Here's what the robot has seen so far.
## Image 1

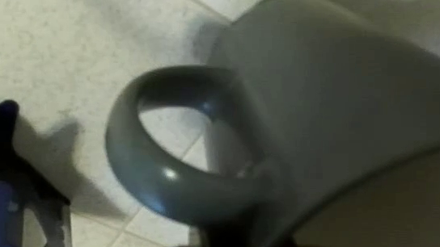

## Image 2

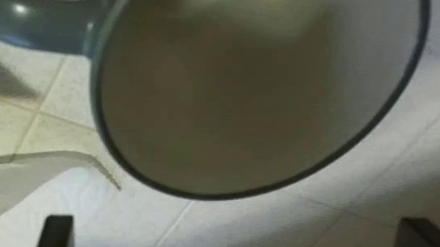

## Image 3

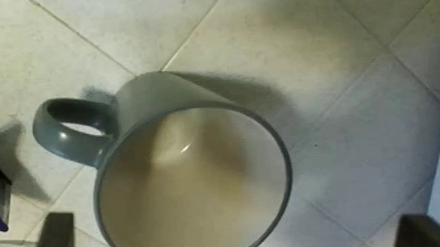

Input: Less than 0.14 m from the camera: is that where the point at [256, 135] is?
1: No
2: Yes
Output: 1: No
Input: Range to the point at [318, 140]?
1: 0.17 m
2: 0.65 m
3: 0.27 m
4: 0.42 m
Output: 4: 0.42 m
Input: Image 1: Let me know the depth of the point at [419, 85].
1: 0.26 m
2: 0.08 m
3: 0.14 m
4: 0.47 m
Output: 3: 0.14 m
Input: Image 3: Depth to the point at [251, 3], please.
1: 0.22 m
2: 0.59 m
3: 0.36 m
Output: 3: 0.36 m
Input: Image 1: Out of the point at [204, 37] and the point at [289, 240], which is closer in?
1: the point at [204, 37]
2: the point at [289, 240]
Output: 2: the point at [289, 240]
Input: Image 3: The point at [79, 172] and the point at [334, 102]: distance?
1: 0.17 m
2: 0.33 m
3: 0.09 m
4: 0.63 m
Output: 1: 0.17 m
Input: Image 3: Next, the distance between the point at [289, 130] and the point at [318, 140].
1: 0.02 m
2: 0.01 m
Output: 1: 0.02 m
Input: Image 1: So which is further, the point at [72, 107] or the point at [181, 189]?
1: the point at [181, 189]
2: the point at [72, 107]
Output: 2: the point at [72, 107]
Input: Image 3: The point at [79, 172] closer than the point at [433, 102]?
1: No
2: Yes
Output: 2: Yes
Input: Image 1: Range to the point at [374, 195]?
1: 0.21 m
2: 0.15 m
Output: 1: 0.21 m
